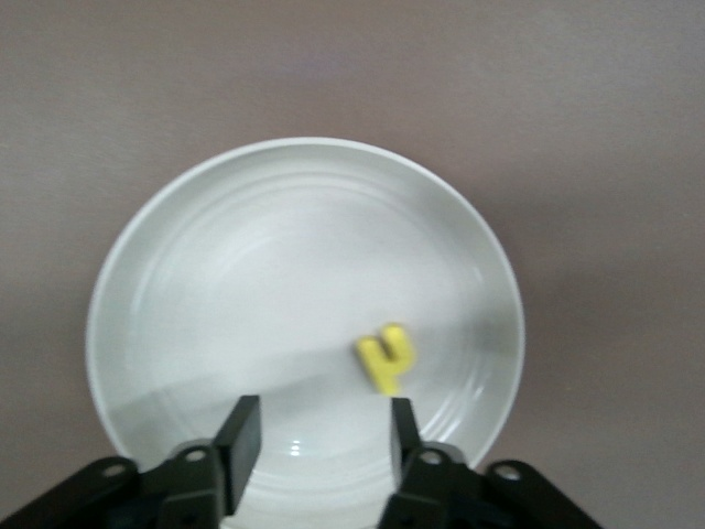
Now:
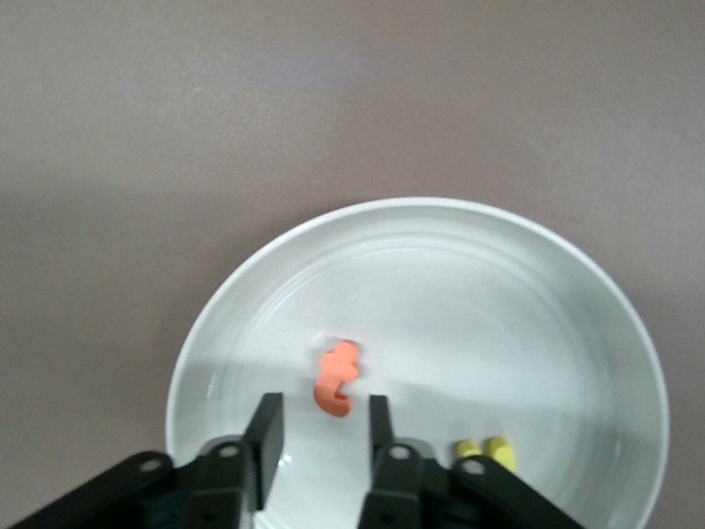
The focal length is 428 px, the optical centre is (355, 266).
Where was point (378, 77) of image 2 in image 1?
[153, 73]
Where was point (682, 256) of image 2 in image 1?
[471, 115]
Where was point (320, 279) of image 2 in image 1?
[182, 260]
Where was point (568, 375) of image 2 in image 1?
[421, 250]
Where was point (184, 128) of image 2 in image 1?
[11, 184]
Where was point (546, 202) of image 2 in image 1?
[341, 117]
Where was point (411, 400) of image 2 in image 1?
[308, 327]
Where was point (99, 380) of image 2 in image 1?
[48, 426]
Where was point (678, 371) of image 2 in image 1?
[512, 210]
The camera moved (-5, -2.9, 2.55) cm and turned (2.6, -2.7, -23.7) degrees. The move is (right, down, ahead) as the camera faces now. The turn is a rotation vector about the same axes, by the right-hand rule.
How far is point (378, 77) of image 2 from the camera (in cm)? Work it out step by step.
Same point in image 1: (153, 73)
Lens distortion: small
With the camera's turn undone = (153, 73) rotated by (-2.6, 2.7, 23.7) degrees = (267, 40)
Disparity in x = 267 - 378 = -111 px
Pixels from centre = 267 - 355 = -88 px
Depth = (focal length * move right - pixels from centre * move ahead) / disparity = (428 * (-5) - (-88) * 2.55) / (-111) = (-2140 - (-224.4)) / (-111) = -1915.6 / (-111) = 17.3 cm
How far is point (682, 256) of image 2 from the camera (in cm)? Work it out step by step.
Same point in image 1: (471, 115)
Lens distortion: small
With the camera's turn undone = (471, 115) rotated by (-2.6, 2.7, 23.7) degrees = (538, 197)
Disparity in x = 538 - 682 = -144 px
Pixels from centre = 538 - 355 = 183 px
Depth = (focal length * move right - pixels from centre * move ahead) / disparity = (428 * (-5) - 183 * 2.55) / (-144) = (-2140 - 466.65) / (-144) = -2606.65 / (-144) = 18.1 cm
